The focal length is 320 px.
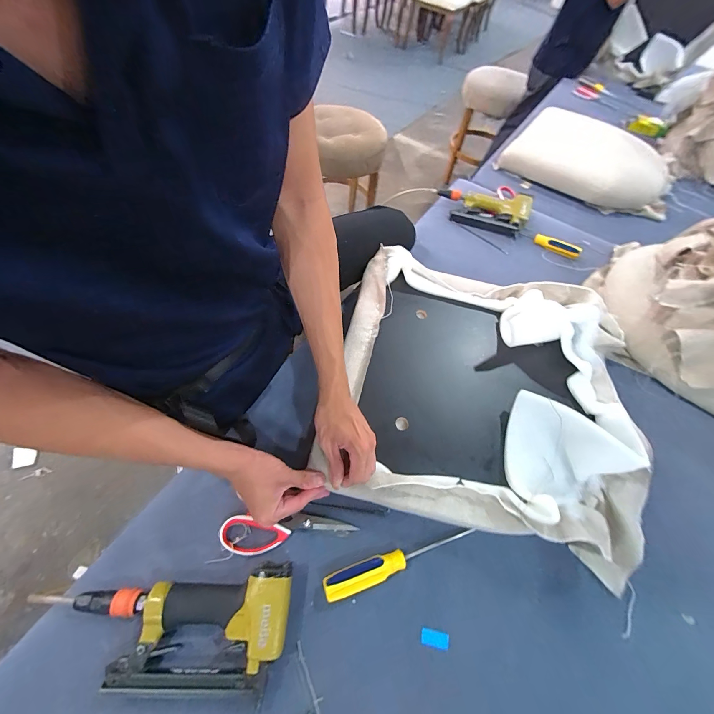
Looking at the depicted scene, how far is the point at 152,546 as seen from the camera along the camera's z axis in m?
0.443

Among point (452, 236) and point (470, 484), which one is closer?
point (470, 484)

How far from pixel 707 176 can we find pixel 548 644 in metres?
1.528

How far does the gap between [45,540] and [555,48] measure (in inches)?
112.92

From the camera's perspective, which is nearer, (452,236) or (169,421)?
(169,421)

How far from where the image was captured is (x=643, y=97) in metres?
1.345

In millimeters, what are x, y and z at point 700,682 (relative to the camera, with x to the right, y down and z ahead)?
(455, 430, 423)

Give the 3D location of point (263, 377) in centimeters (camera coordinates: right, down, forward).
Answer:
(-14.3, 3.1, 49.0)

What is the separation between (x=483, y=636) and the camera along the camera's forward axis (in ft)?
1.401

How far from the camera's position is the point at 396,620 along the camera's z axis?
43.6 centimetres

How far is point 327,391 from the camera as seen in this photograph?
433mm

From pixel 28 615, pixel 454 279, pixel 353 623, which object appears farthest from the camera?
pixel 28 615

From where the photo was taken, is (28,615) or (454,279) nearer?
(454,279)

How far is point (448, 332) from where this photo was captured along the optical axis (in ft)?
1.974

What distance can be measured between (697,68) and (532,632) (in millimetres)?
2847

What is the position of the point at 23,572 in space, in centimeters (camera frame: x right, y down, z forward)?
(-106.5, 68.7, 101.9)

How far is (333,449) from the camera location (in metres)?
0.432

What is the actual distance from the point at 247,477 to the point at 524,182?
1147 millimetres

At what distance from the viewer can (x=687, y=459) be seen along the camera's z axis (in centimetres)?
56.2

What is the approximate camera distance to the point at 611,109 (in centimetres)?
140.3

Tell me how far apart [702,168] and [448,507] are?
150.2cm

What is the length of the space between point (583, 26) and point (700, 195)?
1005 millimetres

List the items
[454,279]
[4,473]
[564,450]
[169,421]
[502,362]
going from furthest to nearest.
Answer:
[4,473]
[454,279]
[502,362]
[564,450]
[169,421]
